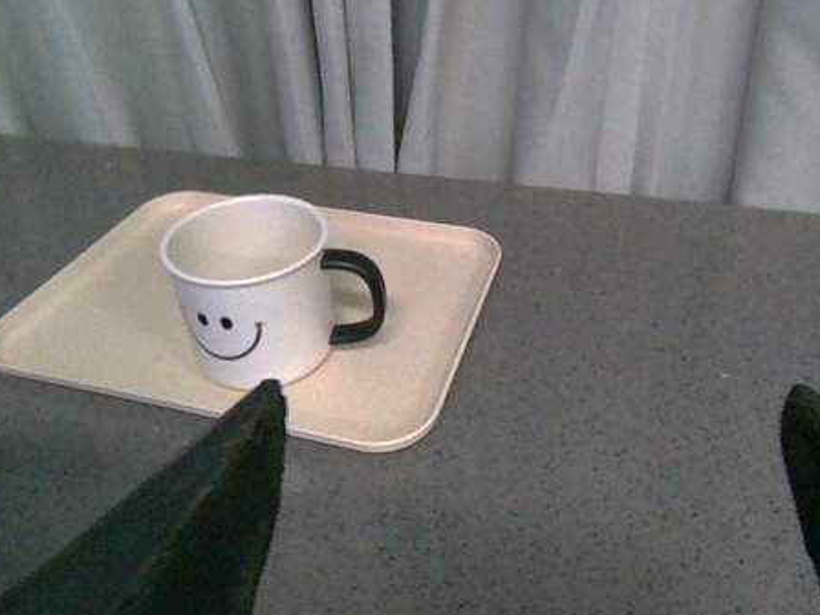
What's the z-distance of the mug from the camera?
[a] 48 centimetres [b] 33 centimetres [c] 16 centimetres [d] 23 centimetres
[a] 48 centimetres
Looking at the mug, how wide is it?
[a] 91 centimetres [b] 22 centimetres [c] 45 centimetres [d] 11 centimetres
[d] 11 centimetres
